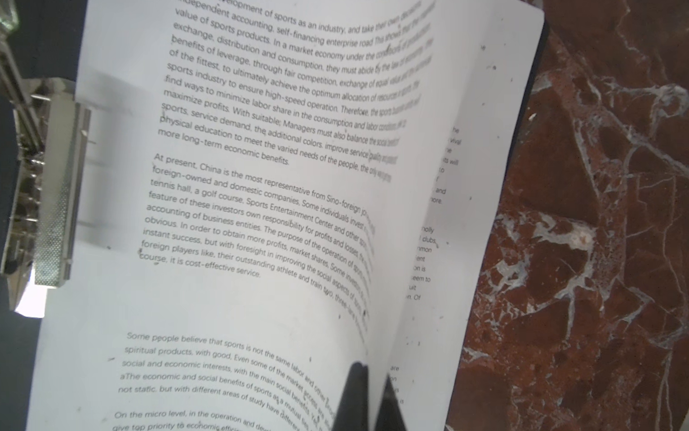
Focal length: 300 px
Question: Kindly provide the distance between the spot at pixel column 67, row 329 and the spot at pixel column 682, row 10. I need it in centimetres.
Answer: Estimated: 39.6 cm.

Question: Compared with the spot at pixel column 67, row 329, is the spot at pixel column 686, row 403 farther from the camera? Return a boolean.
Answer: True

Question: Checking: how far is the spot at pixel column 595, row 403 from my camera right now? I need it in centimetres.
Answer: I'd say 22.2 cm.

Question: What distance separates the spot at pixel column 495, row 167 from the camera? I need it in centimetres.
Answer: Roughly 17.6 cm from the viewpoint.

Question: Is it the spot at pixel column 9, row 44 or the spot at pixel column 682, row 10 that's closer to the camera?
Answer: The spot at pixel column 9, row 44, by the look of it.

